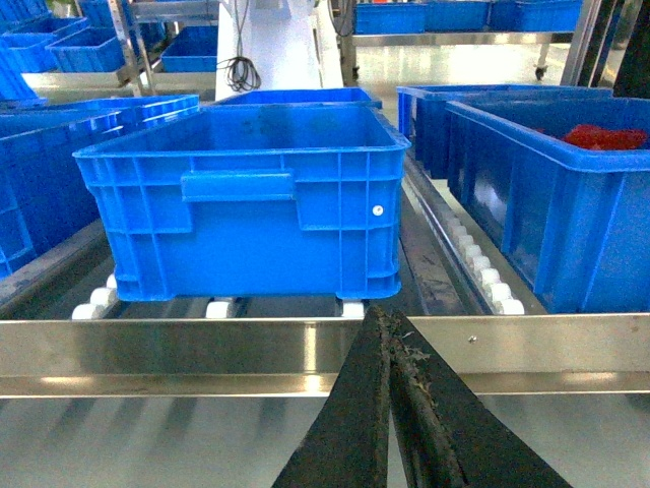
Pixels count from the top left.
Which one's nearer, the spot at column 360, row 350 or the spot at column 481, row 156?
The spot at column 360, row 350
What's the camera's distance to the spot at column 585, row 240?
36.3 cm
what is the distance from camera to the spot at column 27, row 217 minus the distance to the spot at column 461, row 416
45.5 cm
If I drew a straight line from the spot at column 481, row 156 to the spot at column 461, row 416, how long would it be?
60.9 cm
Camera-to-spot at column 181, row 245 range?
40.3 cm
Quick check: how far is the spot at column 27, row 217 from the spot at column 585, row 240?
63.8 cm
How far is the spot at column 629, row 342 from where the picture was taken?
37.3 cm
